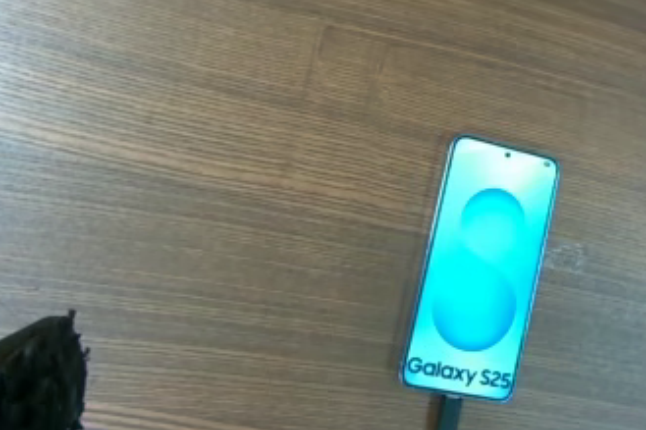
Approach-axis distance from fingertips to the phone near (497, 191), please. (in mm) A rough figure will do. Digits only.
251

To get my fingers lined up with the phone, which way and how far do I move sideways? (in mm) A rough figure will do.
right 62

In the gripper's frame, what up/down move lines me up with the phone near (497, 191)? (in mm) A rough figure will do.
down 125

